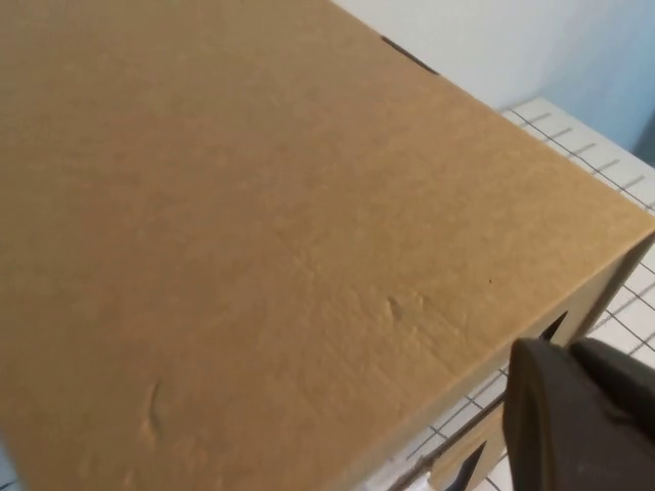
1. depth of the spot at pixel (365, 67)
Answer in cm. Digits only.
32.6
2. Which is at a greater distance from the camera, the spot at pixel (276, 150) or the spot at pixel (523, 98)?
spot at pixel (523, 98)
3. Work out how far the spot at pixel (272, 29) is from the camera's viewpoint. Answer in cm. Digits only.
34.1
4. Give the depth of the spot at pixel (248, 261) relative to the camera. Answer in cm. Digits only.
22.2
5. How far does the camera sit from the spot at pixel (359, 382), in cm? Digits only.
19.4
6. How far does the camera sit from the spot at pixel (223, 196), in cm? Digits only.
24.3
